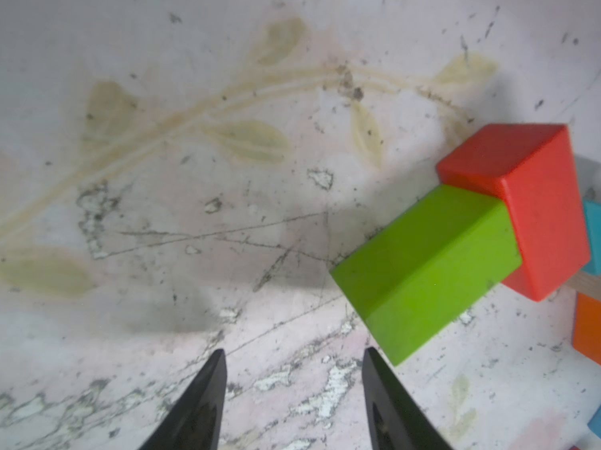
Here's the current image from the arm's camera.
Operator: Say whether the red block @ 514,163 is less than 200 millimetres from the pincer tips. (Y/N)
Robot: Y
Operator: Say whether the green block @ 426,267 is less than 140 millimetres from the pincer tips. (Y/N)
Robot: Y
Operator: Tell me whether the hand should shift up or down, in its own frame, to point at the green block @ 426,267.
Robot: up
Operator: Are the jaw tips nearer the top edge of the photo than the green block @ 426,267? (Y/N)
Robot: N
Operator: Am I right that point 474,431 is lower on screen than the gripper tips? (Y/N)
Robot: Y
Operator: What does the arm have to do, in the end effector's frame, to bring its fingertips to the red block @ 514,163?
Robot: right 71 millimetres, up 62 millimetres, forward 22 millimetres
